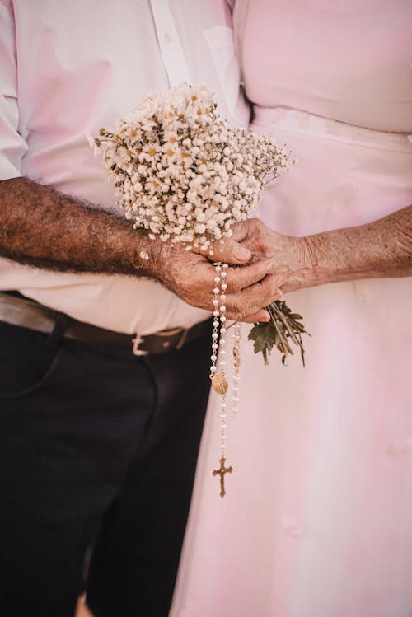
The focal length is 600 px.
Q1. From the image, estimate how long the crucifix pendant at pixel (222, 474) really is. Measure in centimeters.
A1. 4.8cm

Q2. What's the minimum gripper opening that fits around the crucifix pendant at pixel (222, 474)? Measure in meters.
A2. 0.022m

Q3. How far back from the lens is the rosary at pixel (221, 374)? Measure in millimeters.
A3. 696mm

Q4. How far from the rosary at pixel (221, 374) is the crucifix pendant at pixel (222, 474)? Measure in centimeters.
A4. 12.6cm

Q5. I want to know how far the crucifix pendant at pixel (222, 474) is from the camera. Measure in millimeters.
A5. 719mm

